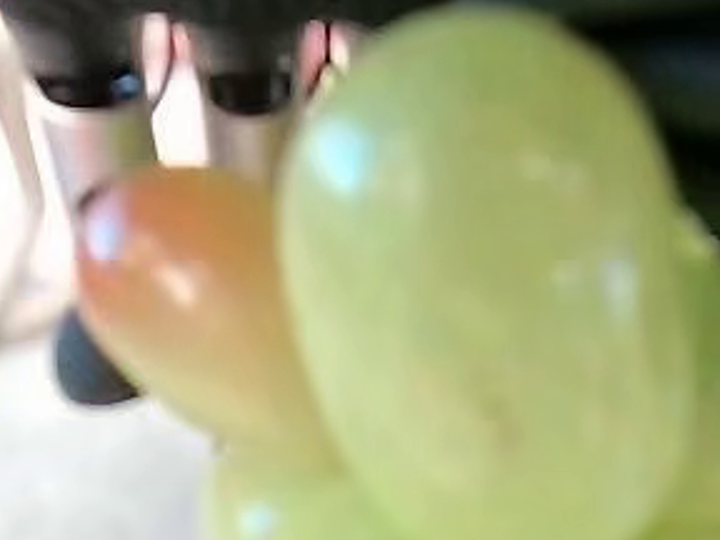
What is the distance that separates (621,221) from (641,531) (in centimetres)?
2.5

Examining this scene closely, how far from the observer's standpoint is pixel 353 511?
0.065m

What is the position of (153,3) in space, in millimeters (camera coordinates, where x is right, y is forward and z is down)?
(-21, 87, -27)

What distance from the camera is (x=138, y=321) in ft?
0.263

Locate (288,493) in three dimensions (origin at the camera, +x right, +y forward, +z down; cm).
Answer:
(-0.6, 7.0, 2.1)

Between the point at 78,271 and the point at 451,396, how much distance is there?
5.1 cm

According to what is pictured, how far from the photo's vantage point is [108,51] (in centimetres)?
10.1

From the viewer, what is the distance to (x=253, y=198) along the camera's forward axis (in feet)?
0.283

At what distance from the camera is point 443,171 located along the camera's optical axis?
53mm

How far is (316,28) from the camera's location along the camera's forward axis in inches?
3.69

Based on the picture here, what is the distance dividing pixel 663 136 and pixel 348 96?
0.022 m

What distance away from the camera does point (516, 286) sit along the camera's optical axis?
52mm

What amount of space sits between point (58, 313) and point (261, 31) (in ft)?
1.071

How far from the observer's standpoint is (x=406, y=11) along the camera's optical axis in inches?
3.26

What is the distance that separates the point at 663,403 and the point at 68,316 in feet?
0.292

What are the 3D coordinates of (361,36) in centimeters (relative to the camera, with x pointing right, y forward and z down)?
(0.0, 9.3, -2.5)

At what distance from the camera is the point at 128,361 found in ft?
0.272
